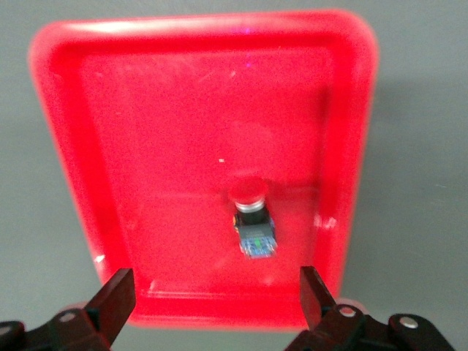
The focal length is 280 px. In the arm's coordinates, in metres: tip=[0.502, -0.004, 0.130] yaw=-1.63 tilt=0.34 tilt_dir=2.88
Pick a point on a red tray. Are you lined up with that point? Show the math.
Red tray: pixel (166, 110)
Spot straight below the gripper: (234, 183)
Error right in the image ≈ -0.061 m
Error up in the image ≈ 0.077 m
Image right, in the arm's axes = (cos(yaw), sin(yaw)) = (cos(-1.63), sin(-1.63)) = (-0.059, -0.998)
Image up, in the arm's axes = (-sin(yaw), cos(yaw)) = (0.998, -0.059)
Move = error right × image right + error up × image up = -0.061 × (-0.059, -0.998) + 0.077 × (0.998, -0.059) = (0.080, 0.056) m
Target = tip + move = (0.502, -0.004) + (0.080, 0.056) = (0.582, 0.052) m
Distance to move = √(0.080² + 0.056²) = 0.098 m
Lined up (within 0.02 m)? 0.098 ≥ 0.02, so no
